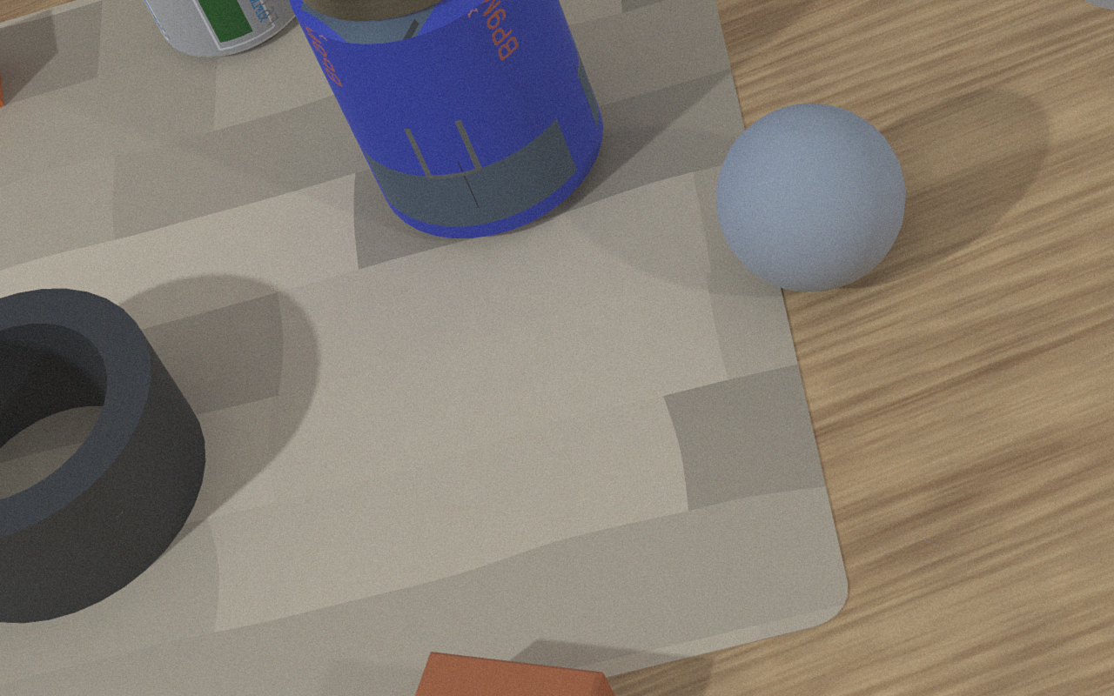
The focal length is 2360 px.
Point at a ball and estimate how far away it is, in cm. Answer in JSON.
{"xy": [810, 197], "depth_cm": 74.6}
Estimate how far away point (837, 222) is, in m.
0.748
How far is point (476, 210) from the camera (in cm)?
83.2
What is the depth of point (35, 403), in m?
0.849
